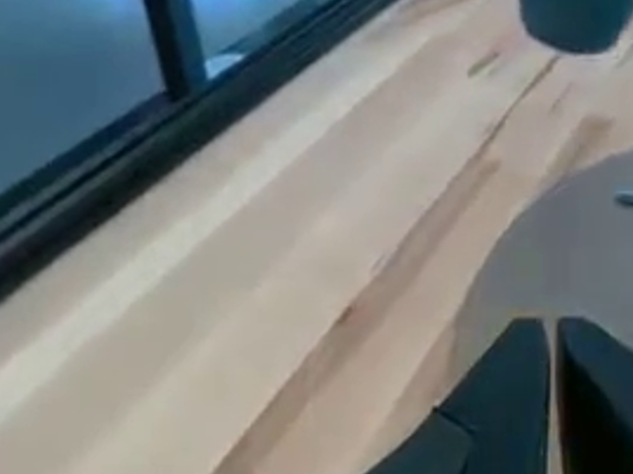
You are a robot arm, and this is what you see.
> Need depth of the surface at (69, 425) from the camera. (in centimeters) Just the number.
32.2
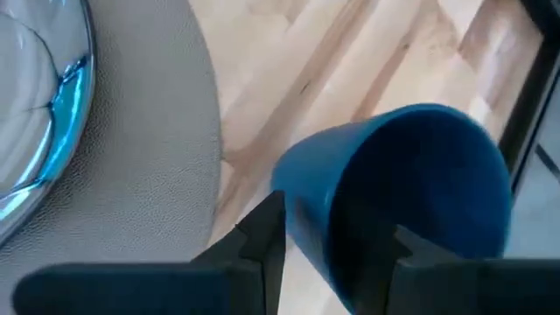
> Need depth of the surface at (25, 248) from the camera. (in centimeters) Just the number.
13.3
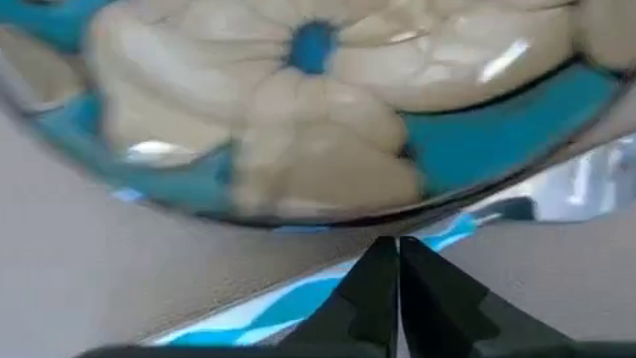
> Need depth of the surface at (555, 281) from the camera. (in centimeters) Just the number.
11.4
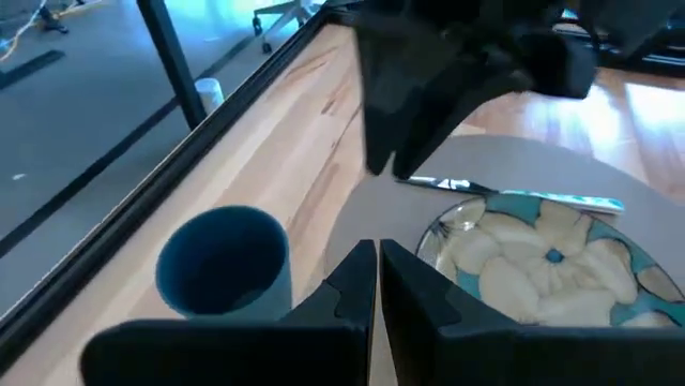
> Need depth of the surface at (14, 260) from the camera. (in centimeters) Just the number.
131.7
